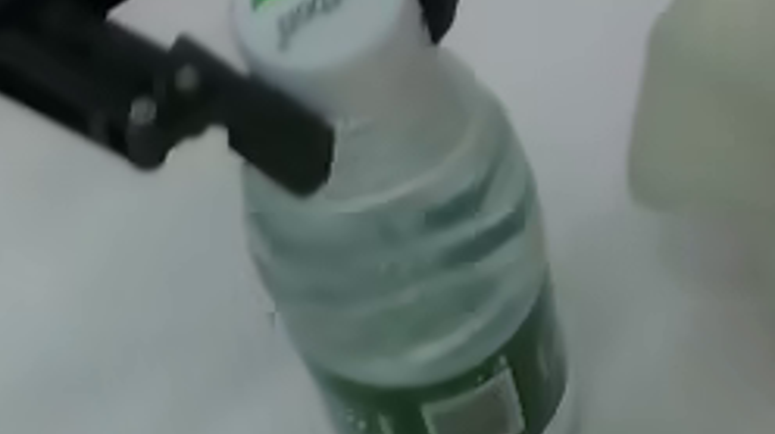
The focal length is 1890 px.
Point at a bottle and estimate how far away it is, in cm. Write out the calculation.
Pixel: (410, 288)
Edges: (255, 262), (530, 170)
Size in the image = sqrt((530 - 255)^2 + (262 - 170)^2) = 290 px
Physical size: about 6.0 cm
Depth = focal length * physical size / size in the image = 1890 * 6.0 / 290 = 39.1 cm
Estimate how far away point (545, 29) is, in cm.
62.5
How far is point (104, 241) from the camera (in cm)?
67.5
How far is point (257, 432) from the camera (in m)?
0.543
